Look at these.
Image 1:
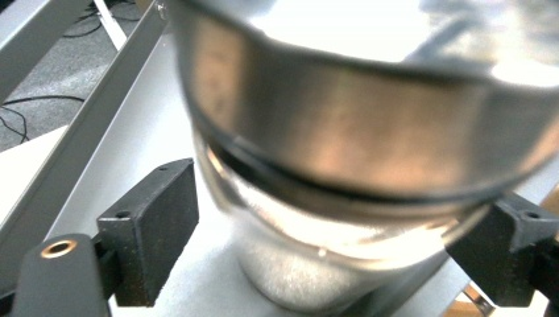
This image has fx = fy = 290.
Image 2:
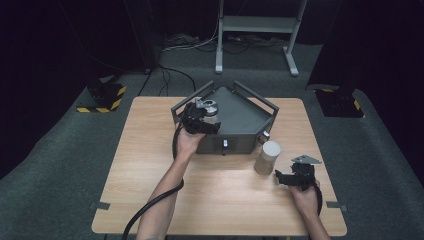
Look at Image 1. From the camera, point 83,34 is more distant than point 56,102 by 0.39 m.
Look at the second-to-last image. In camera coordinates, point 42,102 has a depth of 1.30 m.
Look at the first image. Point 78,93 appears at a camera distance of 1.37 m.
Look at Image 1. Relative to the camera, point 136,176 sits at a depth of 0.18 m.
